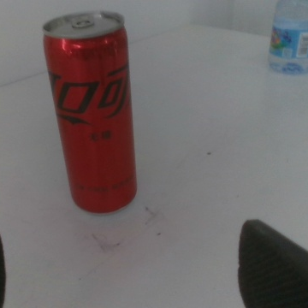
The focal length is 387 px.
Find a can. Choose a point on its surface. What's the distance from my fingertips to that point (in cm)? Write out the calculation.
Where the fingertips would meet: pixel (120, 255), depth ~ 11.9 cm
Can: pixel (93, 111), depth ~ 25.7 cm
Forward = object depth - fingertip depth = 25.7 - 11.9 = 13.8 cm
Right of the fingertips ~ -1.3 cm
Down from the fingertips ~ -6.0 cm
Straight-line distance = sqrt(forward**2 + right**2 + down**2) = sqrt(13.8**2 + (-1.3)**2 + (-6.0)**2) = 15.1 cm
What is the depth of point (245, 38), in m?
0.682
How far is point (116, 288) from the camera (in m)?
0.254
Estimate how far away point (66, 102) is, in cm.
25.7
